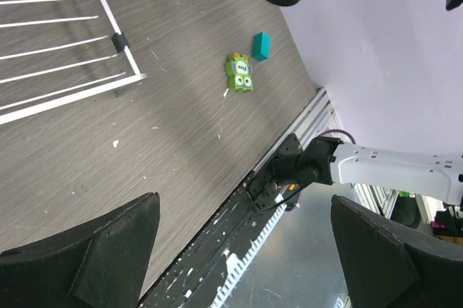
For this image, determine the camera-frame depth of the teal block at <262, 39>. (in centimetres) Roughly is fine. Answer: 60 cm
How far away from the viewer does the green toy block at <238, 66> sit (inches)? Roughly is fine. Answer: 22 in
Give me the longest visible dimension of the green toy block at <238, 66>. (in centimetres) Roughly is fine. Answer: 7 cm
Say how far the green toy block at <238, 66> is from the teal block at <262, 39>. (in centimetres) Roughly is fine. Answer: 10 cm
